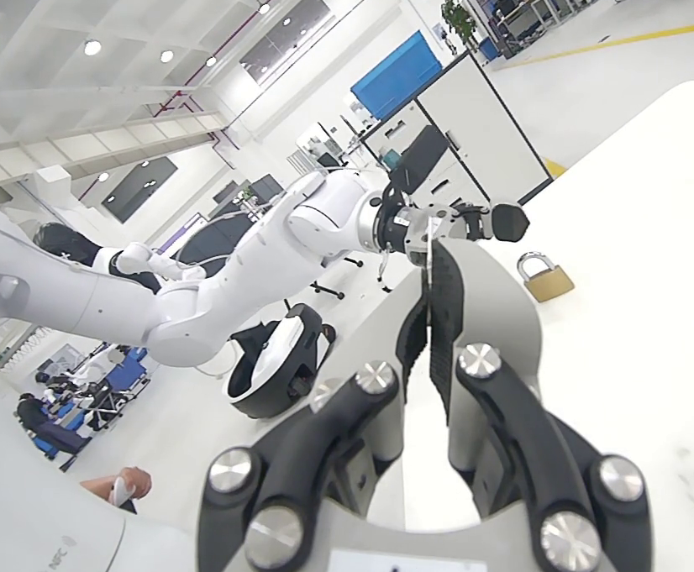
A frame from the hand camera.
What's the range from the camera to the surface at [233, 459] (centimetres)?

The surface at [233, 459] sits about 7.8 cm away.

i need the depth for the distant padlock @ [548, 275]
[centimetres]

Roughly 40.0 cm.

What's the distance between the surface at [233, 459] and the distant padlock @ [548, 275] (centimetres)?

Just about 40.2 cm.

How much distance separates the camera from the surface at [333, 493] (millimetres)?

It's roughly 77 mm from the lens.

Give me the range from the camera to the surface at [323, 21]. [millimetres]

I'd estimate 5526 mm.

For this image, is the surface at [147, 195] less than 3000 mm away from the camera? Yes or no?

no

